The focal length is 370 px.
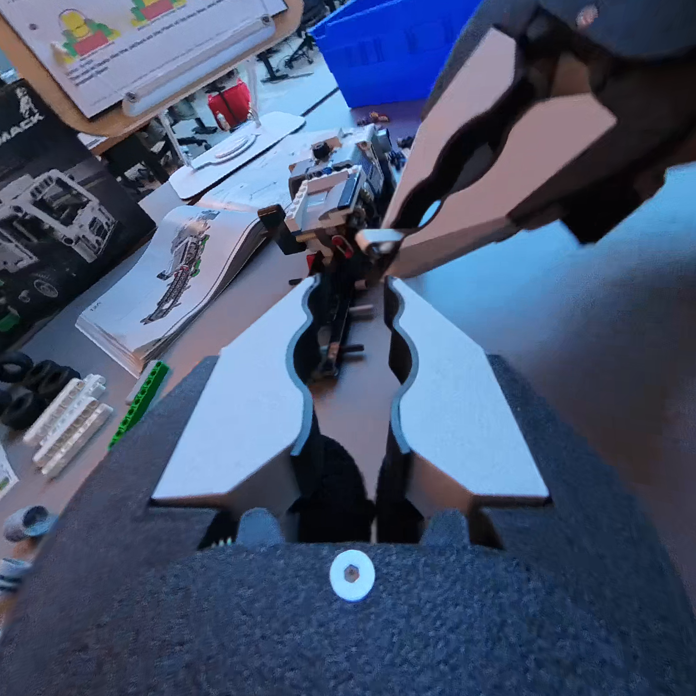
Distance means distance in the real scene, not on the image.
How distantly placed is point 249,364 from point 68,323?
0.435m

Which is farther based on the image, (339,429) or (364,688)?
(339,429)

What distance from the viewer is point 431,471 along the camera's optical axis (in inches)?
2.73

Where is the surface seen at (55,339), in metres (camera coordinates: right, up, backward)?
(-0.315, 0.011, -0.406)

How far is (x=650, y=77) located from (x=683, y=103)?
13 mm

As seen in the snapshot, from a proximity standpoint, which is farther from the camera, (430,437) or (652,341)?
(652,341)

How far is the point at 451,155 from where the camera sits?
0.144 meters

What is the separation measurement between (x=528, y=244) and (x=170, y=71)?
1.459 ft

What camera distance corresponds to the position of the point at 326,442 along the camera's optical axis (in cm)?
19.8

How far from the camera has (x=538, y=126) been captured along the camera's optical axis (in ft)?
0.385

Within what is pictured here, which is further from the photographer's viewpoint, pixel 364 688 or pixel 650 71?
pixel 650 71

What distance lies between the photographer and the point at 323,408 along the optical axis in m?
0.216

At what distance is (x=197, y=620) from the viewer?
4.9 centimetres

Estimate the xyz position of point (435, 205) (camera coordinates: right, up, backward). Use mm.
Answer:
(72, 116, -286)

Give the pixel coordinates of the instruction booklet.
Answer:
[177,276]

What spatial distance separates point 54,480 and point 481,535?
1.019ft

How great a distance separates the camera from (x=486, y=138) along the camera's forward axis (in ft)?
0.468

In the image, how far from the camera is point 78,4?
389 millimetres
